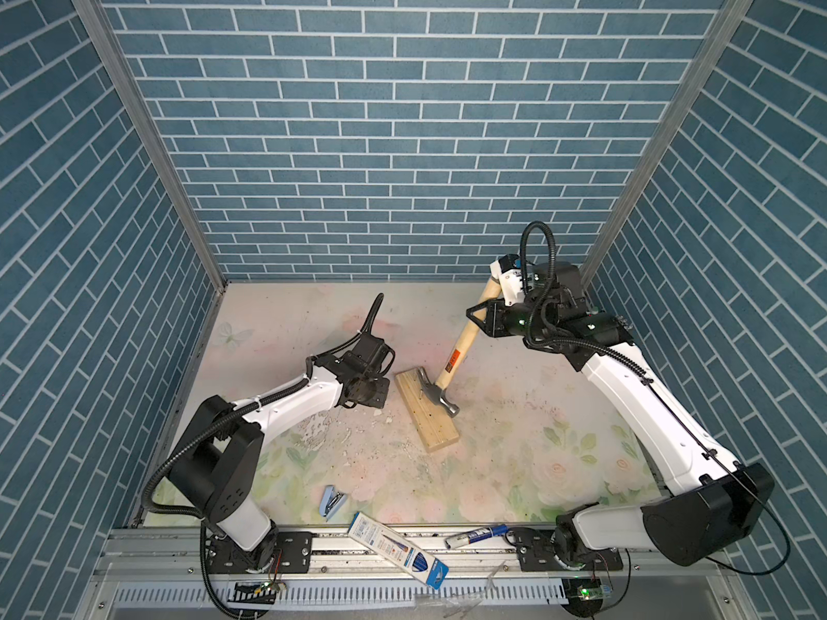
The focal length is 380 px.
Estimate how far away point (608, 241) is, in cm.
113.8
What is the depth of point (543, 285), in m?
0.573
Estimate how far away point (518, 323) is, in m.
0.642
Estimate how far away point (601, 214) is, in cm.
107.5
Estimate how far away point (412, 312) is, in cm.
115.9
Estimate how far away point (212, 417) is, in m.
0.465
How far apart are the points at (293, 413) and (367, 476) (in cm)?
39.4
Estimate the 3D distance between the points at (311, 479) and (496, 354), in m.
0.590
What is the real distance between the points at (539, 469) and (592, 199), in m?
0.726
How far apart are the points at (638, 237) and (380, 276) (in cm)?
73.8
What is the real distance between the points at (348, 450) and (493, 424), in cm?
35.6
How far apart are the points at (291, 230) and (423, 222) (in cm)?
38.7
